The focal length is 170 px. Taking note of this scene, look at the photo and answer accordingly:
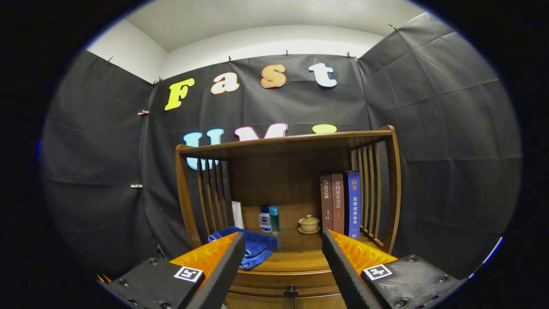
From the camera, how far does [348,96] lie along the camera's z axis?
119.9 centimetres

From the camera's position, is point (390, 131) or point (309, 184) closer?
point (390, 131)

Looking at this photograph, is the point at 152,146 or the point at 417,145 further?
the point at 152,146

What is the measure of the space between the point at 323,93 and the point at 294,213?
3.510 feet

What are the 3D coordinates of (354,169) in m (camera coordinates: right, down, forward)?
(0.335, 0.066, 0.635)

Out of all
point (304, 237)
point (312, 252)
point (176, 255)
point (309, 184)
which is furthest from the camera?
point (176, 255)

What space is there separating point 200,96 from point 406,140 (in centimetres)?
158.3

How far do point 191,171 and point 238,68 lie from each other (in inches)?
43.23

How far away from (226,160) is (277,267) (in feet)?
1.71

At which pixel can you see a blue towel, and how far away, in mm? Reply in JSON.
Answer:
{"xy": [254, 246], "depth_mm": 407}

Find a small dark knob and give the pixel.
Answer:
[290,292]

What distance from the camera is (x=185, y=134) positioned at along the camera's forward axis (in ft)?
3.79

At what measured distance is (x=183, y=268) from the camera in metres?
0.06

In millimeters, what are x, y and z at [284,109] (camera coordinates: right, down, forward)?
(71, -390, 1204)

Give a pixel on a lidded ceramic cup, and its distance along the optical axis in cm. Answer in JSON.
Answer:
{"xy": [309, 224], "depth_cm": 55.6}

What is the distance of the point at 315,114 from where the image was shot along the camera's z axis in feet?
3.87

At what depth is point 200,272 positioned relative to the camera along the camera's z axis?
0.194 ft

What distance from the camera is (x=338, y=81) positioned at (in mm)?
1242

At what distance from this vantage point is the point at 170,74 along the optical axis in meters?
1.35

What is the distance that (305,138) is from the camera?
35.7 centimetres
